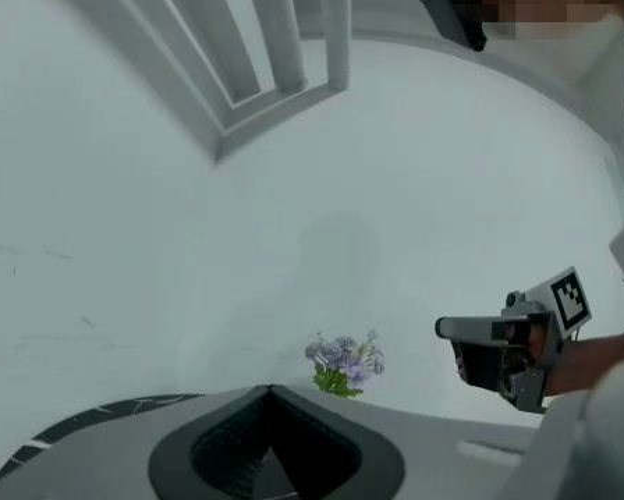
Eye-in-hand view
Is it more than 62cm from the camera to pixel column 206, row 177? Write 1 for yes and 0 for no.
1
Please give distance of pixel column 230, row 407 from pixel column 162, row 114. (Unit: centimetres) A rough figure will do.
78cm
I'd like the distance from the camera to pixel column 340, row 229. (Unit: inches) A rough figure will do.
29in
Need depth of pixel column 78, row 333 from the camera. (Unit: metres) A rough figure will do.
0.26m
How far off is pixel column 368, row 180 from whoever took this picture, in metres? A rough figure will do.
0.77m
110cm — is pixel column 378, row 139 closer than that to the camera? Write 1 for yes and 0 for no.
1
